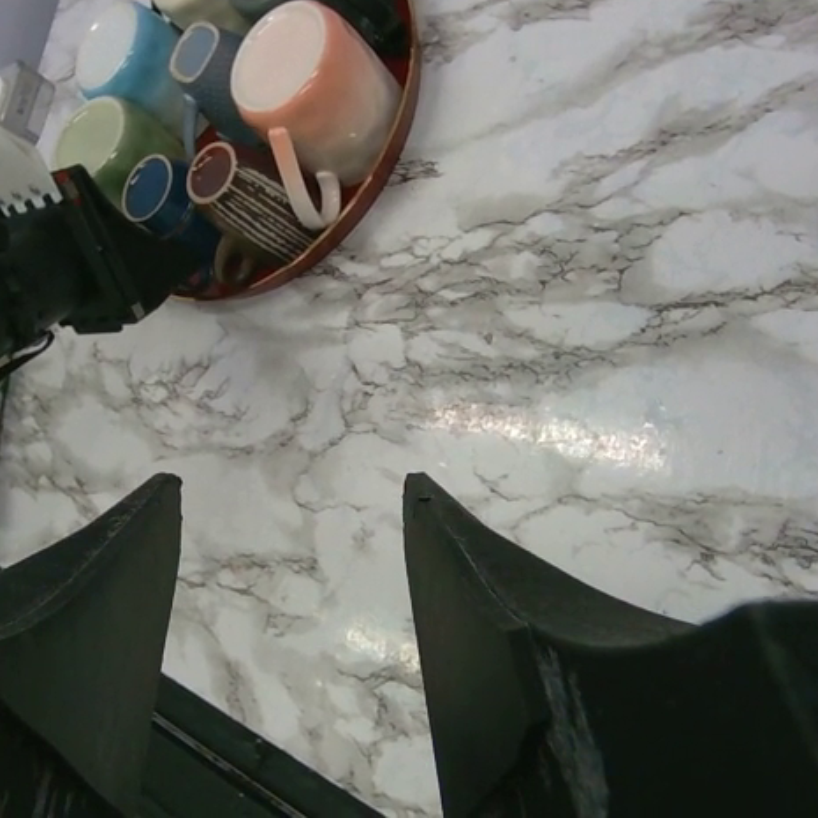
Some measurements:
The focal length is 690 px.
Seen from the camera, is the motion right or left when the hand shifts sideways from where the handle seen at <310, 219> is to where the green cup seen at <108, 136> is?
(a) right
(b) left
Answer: (b)
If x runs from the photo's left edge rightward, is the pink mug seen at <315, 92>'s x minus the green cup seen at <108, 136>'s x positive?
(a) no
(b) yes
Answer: (b)
